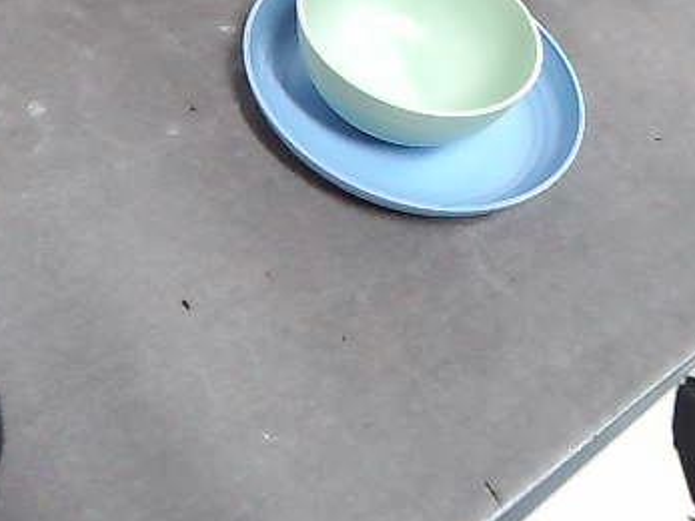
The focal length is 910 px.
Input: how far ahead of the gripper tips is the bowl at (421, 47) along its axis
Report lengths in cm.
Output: Something like 43.7 cm.
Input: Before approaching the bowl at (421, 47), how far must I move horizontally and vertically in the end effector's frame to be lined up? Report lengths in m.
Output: You'd move 0.047 m to the right and 0.040 m down.
